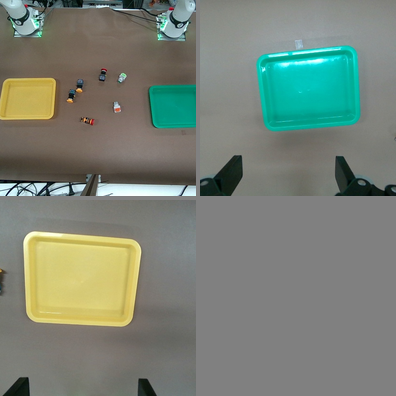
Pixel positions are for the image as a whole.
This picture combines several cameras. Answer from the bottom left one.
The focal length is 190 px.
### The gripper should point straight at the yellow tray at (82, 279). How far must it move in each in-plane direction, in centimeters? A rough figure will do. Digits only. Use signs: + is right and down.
(-3, -12)

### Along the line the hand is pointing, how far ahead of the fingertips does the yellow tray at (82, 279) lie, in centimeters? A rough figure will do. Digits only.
43

